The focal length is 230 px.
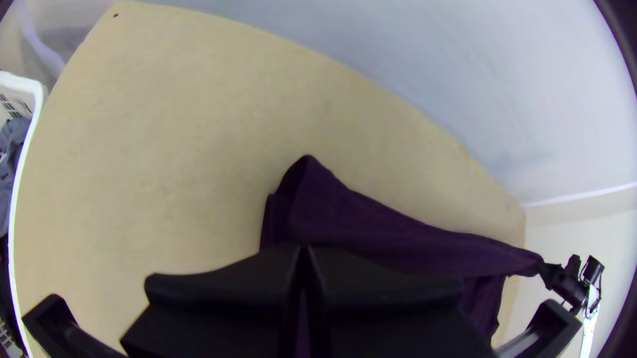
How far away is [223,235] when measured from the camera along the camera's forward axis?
17.5 cm

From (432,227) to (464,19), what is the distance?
0.290 metres

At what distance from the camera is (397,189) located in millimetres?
253

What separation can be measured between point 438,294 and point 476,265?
426 millimetres

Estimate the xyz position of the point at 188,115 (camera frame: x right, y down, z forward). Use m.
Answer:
(-0.100, -0.059, 0.176)

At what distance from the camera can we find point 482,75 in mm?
257

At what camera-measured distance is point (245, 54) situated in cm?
20.4

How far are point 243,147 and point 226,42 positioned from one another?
119 mm

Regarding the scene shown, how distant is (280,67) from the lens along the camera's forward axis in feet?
0.711

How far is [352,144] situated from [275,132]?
0.272 ft

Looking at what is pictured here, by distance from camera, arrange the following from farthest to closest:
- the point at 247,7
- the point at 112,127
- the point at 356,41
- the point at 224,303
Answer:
the point at 356,41 > the point at 247,7 > the point at 112,127 > the point at 224,303

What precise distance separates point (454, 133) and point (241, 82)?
467mm

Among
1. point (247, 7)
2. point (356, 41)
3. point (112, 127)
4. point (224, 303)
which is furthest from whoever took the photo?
point (356, 41)

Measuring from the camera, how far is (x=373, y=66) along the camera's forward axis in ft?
1.062

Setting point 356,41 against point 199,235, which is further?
point 356,41

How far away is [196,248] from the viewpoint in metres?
0.165

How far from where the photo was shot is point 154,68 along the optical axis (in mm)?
166

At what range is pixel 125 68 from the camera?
153mm

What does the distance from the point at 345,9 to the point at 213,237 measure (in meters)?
0.308

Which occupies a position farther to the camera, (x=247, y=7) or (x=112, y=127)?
(x=247, y=7)

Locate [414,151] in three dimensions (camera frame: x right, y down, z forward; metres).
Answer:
(0.148, -0.042, 0.275)

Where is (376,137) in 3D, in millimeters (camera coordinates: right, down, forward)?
(85, -53, 251)

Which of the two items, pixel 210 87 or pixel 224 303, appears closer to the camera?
pixel 224 303
